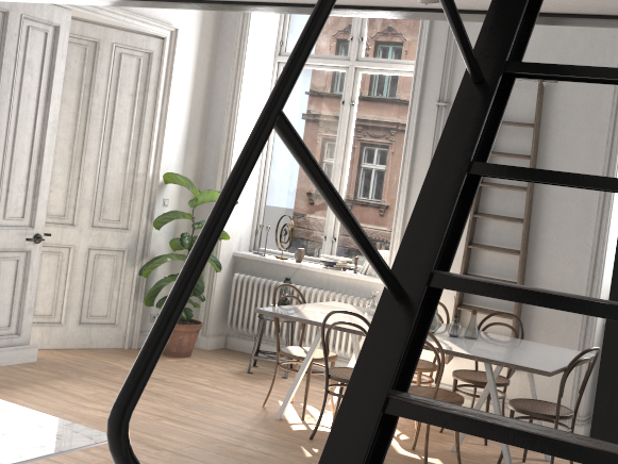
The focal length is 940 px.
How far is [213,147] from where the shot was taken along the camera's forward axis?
9.15m

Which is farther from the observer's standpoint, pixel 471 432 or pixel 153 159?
pixel 153 159

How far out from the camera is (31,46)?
24.3 ft

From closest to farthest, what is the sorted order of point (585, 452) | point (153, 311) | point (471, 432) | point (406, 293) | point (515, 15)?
1. point (585, 452)
2. point (471, 432)
3. point (406, 293)
4. point (515, 15)
5. point (153, 311)

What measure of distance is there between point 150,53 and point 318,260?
2.45 meters

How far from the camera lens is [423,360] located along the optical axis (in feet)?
24.3

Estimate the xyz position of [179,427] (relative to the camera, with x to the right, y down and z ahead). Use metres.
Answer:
(-0.85, 1.29, 6.39)

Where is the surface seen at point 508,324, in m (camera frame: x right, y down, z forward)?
(1.61, 0.74, 7.53)

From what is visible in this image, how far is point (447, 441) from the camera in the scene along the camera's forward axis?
6.79m

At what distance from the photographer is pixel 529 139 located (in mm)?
7464

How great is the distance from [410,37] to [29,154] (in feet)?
11.4

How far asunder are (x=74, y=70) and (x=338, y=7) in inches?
192

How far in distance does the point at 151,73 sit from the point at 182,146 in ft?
2.53

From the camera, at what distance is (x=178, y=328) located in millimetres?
8514

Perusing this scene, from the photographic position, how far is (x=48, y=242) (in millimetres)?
8206

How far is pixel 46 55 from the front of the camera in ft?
24.7

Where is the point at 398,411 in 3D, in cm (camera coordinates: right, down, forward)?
(15, 31, 161)

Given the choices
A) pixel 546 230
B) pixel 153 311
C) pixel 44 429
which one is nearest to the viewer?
pixel 44 429

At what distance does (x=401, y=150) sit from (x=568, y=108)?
1819 mm

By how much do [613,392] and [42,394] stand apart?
550 centimetres

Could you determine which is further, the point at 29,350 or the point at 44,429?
the point at 29,350

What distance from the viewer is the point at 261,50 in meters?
9.15
